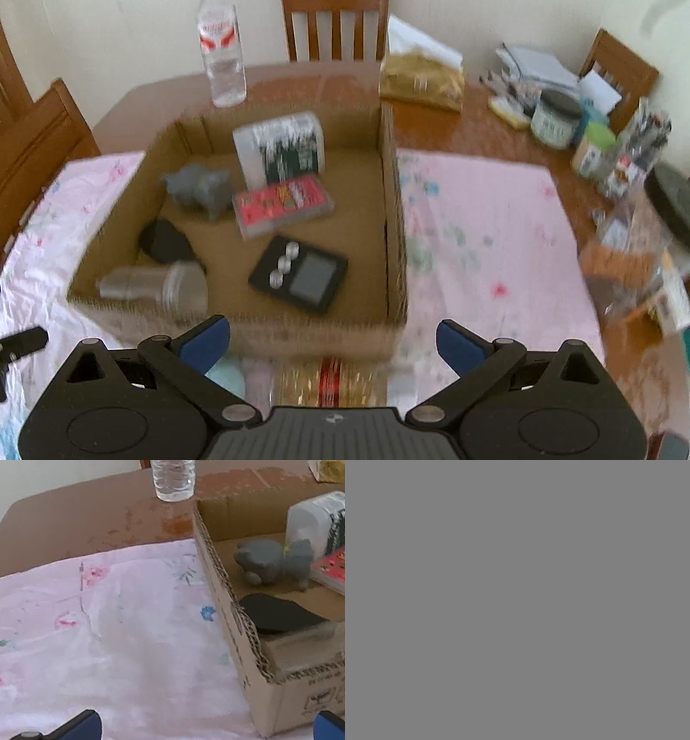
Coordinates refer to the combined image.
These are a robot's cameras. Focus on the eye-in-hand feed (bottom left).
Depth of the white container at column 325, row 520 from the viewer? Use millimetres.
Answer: 302
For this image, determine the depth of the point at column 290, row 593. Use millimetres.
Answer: 300
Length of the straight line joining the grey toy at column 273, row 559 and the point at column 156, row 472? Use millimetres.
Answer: 278
